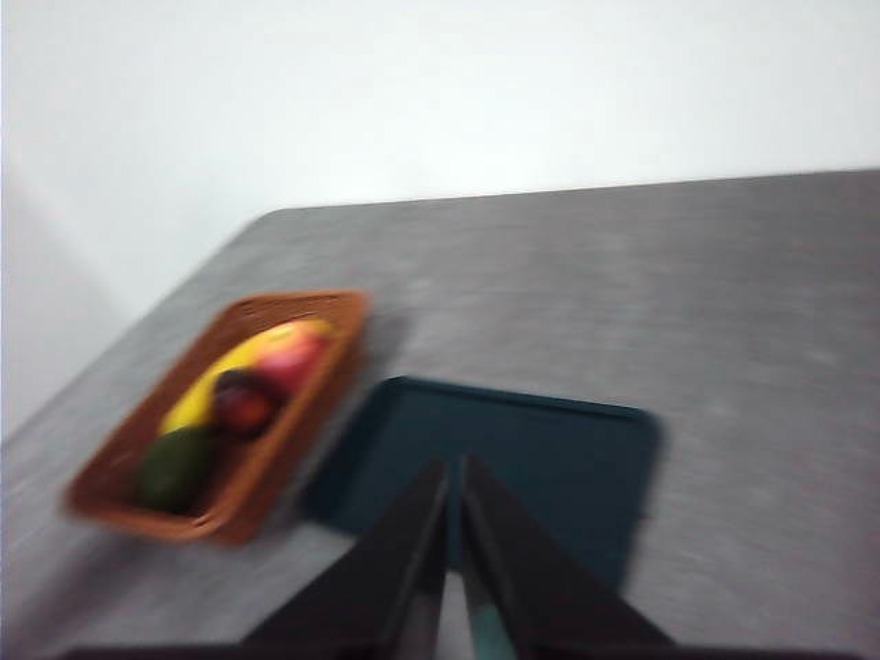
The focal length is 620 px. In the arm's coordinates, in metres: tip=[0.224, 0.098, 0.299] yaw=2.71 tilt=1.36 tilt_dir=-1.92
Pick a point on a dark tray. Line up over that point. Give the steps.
Dark tray: pixel (550, 455)
Where the gripper would land: below the picture
Gap right in the picture: about -0.014 m
Gap up in the picture: about 0.253 m
Picture right, in the arm's axes = (cos(yaw), sin(yaw)) = (cos(2.71), sin(2.71)) = (-0.908, 0.418)
Picture up, in the arm's axes = (-sin(yaw), cos(yaw)) = (-0.418, -0.908)
Move = gap right * picture right + gap up * picture up = -0.014 * (-0.908, 0.418) + 0.253 * (-0.418, -0.908) = (-0.093, -0.236) m
Goal = tip + move = (0.224, 0.098) + (-0.093, -0.236) = (0.131, -0.138) m
Distance to move = sqrt((-0.093)^2 + (-0.236)^2) = 0.254 m
Lined up to begin with (within 0.02 m)? 0.254 >= 0.02, so no
